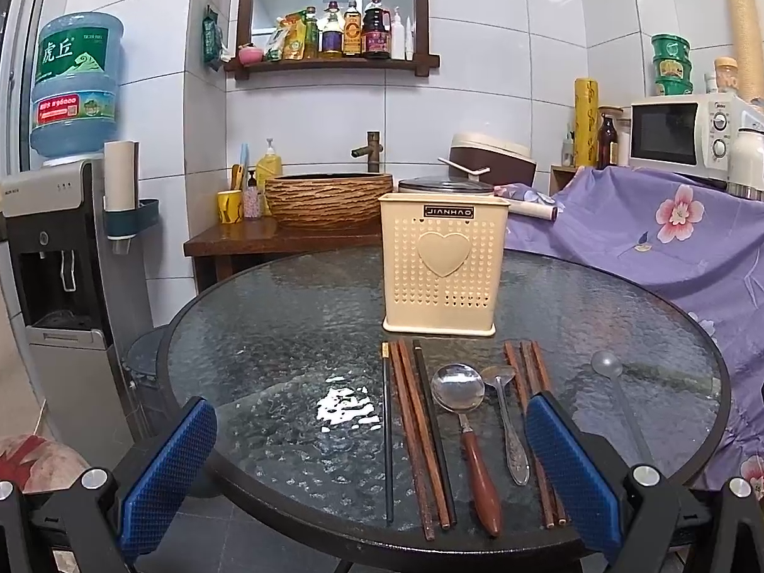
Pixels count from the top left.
is the cream perforated utensil holder thinner than 30cm across
Yes or no? Yes.
distance the woven basin at (329, 199) and the microwave at (681, 133)
Use cm. A rough figure will do. 106cm.
What's the straight distance from the wood-handled metal spoon at (464, 429) over to the cream perforated utensil holder at (443, 272)? Use cm. A rough figure will do. 19cm.
What's nearer the camera in this picture, the purple flowered cloth or the cream perforated utensil holder? The cream perforated utensil holder.
please estimate depth for the small metal spoon at (508, 429)
Use cm. A rough figure will do. 27cm.
